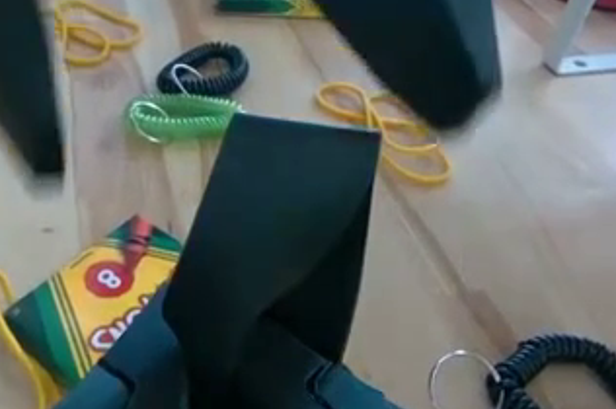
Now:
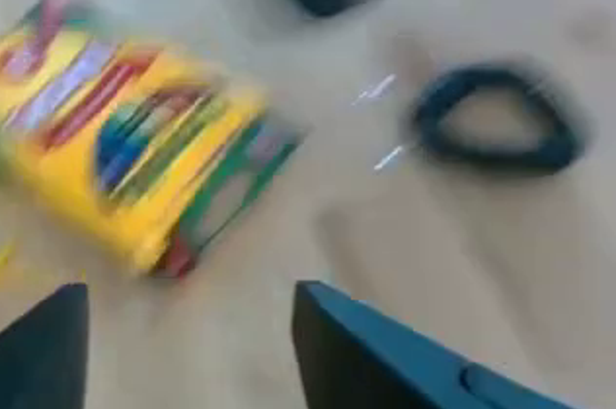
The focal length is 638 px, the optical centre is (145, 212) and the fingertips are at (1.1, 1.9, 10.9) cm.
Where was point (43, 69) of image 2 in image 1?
[131, 289]
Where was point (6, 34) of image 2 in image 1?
[94, 247]
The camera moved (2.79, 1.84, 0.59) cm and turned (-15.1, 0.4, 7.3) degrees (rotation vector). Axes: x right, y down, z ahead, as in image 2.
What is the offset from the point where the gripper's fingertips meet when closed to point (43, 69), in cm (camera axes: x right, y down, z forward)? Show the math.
In image 1: (131, 289)
Lens distortion: small
Without the rotation = (131, 289) rotated by (15.1, -0.4, -7.3) degrees = (126, 122)
Parallax in x = 126 − 43 = 83 px
Pixels from centre = 126 − 145 = -19 px
Depth = (focal length × move right − pixels from centre × move ahead) ÷ parallax = (638 × 2.79 − (-19) × 0.59) ÷ 83 = (1780.02 − (-11.21)) ÷ 83 = 1791.23 ÷ 83 = 21.6 cm
Right of the camera = (x − centre x) × depth ÷ focal length = (43 − 145) × 21.6 ÷ 638 = -3.5 cm
Down from the camera = (y − centre y) × depth ÷ focal length = (69 − 212) × 21.6 ÷ 638 = -4.8 cm
Offset = (right, down, depth) − fingertips = (-3.5, -4.8, 21.6) − (1.1, 1.9, 10.9) = (-4.6, -6.7, 10.7) cm
Between the fingers? no
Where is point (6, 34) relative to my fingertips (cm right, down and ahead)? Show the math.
In image 1: (94, 247)
Lens distortion: small
Without the rotation = (94, 247) rotated by (15.1, -0.4, -7.3) degrees = (83, 84)
Parallax in x = 83 − 6 = 77 px
Pixels from centre = 83 − 145 = -62 px
Depth = (focal length × move right − pixels from centre × move ahead) ÷ parallax = (638 × 2.79 − (-62) × 0.59) ÷ 77 = (1780.02 − (-36.58)) ÷ 77 = 1816.6 ÷ 77 = 23.6 cm
Right of the camera = (x − centre x) × depth ÷ focal length = (6 − 145) × 23.6 ÷ 638 = -5.1 cm
Down from the camera = (y − centre y) × depth ÷ focal length = (34 − 212) × 23.6 ÷ 638 = -6.6 cm
Offset = (right, down, depth) − fingertips = (-5.1, -6.6, 23.6) − (1.1, 1.9, 10.9) = (-6.2, -8.5, 12.7) cm
Between the fingers? no
